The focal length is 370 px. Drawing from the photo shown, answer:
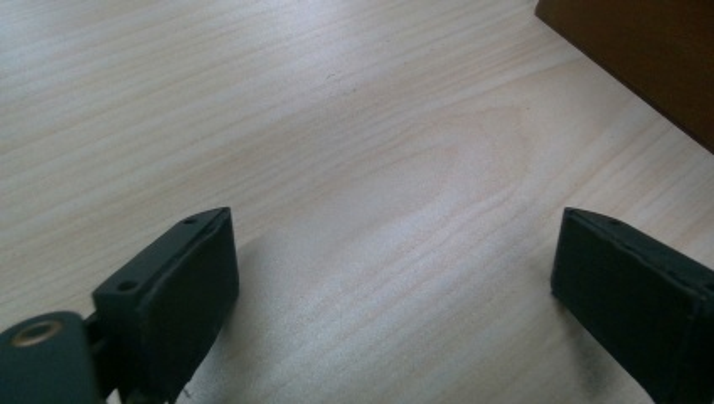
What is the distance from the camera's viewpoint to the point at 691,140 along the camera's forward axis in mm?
141

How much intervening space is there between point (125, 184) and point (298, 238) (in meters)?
0.070

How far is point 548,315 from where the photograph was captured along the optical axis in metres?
0.110

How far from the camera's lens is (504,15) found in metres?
0.174

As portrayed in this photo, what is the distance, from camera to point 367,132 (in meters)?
0.145

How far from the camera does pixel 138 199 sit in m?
0.133

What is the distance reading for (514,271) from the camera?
120 millimetres

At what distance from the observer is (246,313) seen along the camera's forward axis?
11.5 cm

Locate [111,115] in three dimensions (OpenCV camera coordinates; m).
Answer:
(-0.101, -0.036, 0.150)

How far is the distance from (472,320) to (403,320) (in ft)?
0.071

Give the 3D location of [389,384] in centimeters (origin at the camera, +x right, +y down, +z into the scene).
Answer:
(0.9, 5.3, 10.6)

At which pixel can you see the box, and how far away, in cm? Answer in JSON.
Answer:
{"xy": [647, 58], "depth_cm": 14.0}

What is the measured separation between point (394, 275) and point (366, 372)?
1.21 inches

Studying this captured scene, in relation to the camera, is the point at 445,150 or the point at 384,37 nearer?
the point at 445,150

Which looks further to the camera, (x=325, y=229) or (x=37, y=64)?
(x=37, y=64)

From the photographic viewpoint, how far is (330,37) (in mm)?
168

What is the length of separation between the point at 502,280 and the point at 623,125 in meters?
0.085

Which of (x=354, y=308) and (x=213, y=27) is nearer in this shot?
(x=354, y=308)
